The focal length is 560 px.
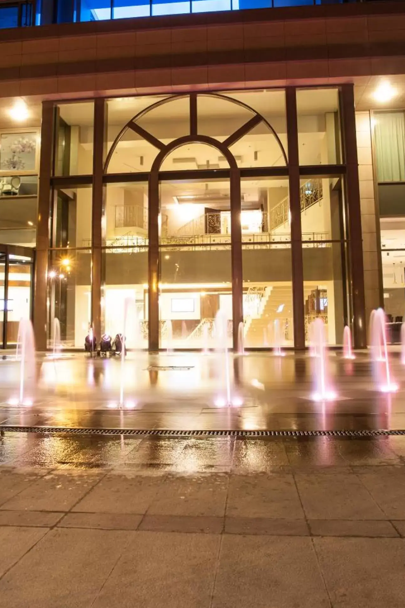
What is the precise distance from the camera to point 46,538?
12.9ft

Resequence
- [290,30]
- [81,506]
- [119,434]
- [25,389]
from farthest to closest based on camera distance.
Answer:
1. [290,30]
2. [25,389]
3. [119,434]
4. [81,506]

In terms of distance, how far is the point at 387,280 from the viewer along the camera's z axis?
22.0 metres

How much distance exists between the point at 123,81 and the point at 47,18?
14.7ft

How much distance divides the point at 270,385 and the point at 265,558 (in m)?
7.92

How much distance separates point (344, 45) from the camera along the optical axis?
1985 centimetres

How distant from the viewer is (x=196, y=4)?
21093 mm

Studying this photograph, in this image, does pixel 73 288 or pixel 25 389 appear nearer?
pixel 25 389

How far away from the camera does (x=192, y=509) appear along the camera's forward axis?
447cm

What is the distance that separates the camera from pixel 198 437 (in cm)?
686

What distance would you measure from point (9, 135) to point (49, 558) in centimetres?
2321

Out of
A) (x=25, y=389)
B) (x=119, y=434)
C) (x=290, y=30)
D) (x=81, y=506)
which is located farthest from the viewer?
(x=290, y=30)

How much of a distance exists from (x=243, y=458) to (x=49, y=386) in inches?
256

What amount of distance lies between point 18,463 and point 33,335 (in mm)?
16257

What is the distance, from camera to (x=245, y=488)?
16.3ft

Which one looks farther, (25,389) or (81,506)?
(25,389)

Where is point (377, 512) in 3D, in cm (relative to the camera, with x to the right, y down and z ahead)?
(130, 154, 434)

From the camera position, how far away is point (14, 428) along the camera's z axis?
292 inches

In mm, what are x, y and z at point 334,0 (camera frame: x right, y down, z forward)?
(5063, -11608, 20731)

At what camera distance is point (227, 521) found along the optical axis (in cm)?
422

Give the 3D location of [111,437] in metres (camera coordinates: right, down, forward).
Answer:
(-1.11, 1.59, 7.00)

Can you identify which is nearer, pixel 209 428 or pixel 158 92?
pixel 209 428

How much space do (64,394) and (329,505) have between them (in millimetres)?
6765
